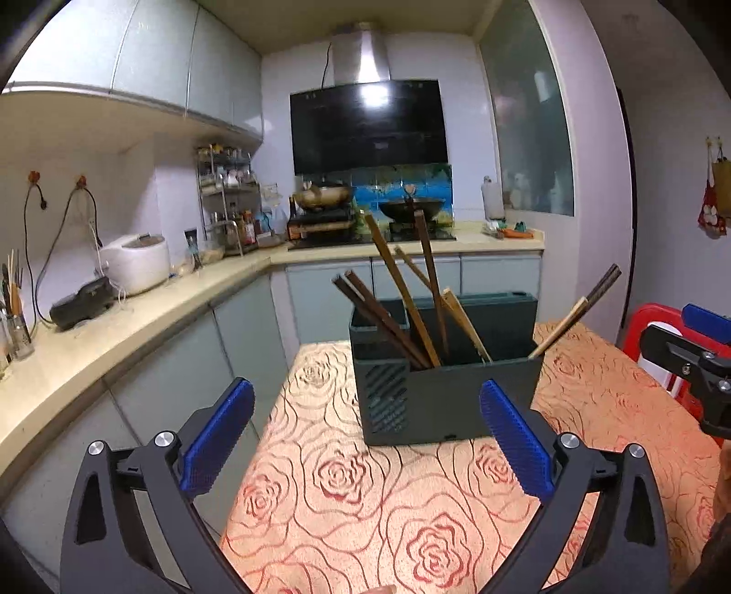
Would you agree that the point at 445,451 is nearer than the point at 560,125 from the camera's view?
Yes

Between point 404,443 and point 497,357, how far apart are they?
0.502ft

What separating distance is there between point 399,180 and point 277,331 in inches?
41.70

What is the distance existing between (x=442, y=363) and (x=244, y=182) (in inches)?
59.23

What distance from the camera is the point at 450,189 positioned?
58.86 inches

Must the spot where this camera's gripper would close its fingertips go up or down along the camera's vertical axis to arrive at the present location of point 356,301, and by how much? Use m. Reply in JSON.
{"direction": "up", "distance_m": 0.036}

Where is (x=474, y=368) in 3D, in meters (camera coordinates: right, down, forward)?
(0.110, 0.065, 0.262)

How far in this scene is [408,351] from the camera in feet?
0.83

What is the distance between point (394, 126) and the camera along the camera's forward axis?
1298 millimetres

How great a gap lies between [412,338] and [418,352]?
17 mm

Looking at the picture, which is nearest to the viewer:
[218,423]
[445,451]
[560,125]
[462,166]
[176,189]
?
[218,423]

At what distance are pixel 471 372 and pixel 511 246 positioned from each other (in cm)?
97.3

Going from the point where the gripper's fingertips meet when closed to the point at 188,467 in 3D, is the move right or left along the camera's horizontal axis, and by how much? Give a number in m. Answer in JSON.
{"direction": "left", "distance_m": 0.049}

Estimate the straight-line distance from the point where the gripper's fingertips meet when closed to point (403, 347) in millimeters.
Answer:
124

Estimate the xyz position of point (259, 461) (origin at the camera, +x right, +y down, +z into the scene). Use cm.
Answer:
(-13.1, 19.6, 29.3)

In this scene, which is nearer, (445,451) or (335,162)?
(445,451)

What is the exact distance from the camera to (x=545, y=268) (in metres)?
1.02

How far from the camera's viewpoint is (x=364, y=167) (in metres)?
1.40

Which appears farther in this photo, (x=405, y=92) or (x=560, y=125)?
(x=405, y=92)

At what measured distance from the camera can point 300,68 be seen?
1270 mm

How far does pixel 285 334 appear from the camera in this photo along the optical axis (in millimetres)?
1280

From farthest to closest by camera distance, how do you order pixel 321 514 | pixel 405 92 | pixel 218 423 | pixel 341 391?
pixel 405 92 → pixel 341 391 → pixel 321 514 → pixel 218 423

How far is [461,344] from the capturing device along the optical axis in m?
0.30

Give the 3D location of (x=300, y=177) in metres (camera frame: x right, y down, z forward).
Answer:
(-0.384, -0.756, 1.539)

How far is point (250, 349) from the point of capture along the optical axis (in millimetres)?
978

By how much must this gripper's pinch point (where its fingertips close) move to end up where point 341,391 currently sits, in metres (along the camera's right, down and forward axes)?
(-0.036, 0.104, 0.296)

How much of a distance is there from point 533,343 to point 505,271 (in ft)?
2.94
